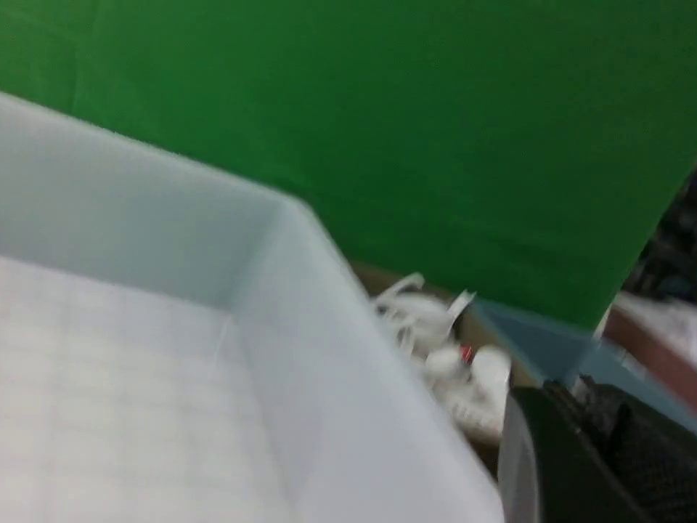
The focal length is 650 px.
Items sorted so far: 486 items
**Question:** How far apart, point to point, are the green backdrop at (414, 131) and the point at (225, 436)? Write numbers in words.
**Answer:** thirty-nine centimetres

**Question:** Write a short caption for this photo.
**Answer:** Empty white bin beside a box of white items

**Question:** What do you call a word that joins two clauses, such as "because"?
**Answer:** A conjunction

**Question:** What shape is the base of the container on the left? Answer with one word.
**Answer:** Rectangular

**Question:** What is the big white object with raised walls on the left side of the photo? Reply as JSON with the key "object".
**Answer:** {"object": "bin"}

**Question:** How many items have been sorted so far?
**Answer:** 486 items

